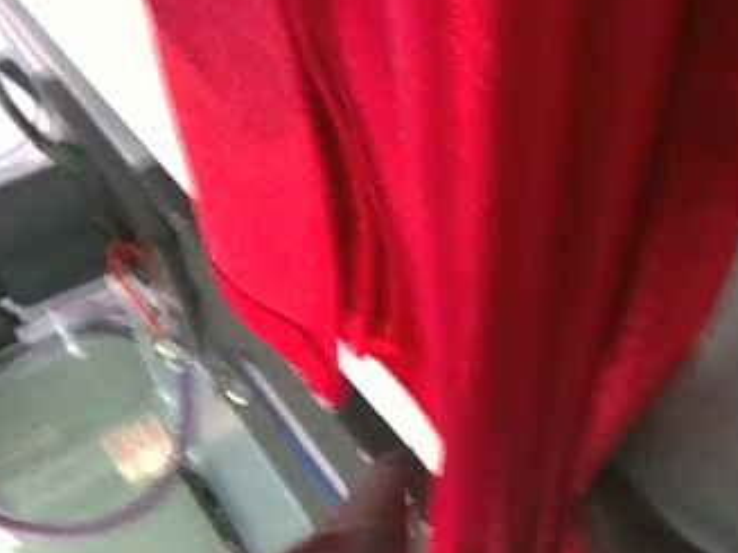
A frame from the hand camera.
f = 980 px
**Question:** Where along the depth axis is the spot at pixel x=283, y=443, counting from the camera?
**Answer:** The spot at pixel x=283, y=443 sits about 39.9 centimetres away.

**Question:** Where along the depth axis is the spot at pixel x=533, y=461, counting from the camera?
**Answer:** The spot at pixel x=533, y=461 sits about 11.4 centimetres away.

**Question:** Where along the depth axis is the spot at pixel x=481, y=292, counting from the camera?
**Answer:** The spot at pixel x=481, y=292 sits about 9.9 centimetres away.

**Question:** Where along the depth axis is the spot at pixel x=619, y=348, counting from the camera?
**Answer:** The spot at pixel x=619, y=348 sits about 10.8 centimetres away.

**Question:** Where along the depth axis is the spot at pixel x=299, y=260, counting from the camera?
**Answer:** The spot at pixel x=299, y=260 sits about 19.9 centimetres away.

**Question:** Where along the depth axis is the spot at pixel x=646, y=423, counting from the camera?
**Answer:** The spot at pixel x=646, y=423 sits about 12.7 centimetres away.

